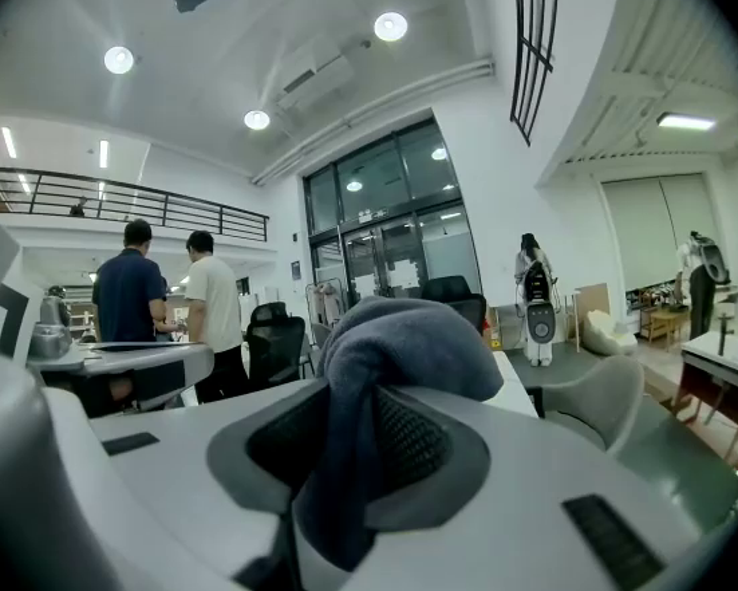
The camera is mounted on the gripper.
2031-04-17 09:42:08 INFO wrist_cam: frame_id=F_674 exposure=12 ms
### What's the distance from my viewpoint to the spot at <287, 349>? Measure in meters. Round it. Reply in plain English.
The spot at <287, 349> has a depth from the camera of 1.4 m.

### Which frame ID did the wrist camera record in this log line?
The frame ID recorded is F_674.

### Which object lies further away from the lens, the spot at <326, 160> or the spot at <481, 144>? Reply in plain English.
Between the spot at <326, 160> and the spot at <481, 144>, the one lying at greater depth is the spot at <326, 160>.

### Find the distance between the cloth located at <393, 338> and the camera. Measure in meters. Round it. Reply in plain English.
In this image, the depth of the cloth located at <393, 338> is roughly 0.1 m.

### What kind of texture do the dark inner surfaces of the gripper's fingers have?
They have a bumpy, grid-like texture.

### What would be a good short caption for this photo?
Gripper holding fabric in a workshop

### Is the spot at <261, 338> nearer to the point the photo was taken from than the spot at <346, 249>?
Yes

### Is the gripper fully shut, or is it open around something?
It's partly open, with its fingers around a dark bluish-grey piece of fabric.

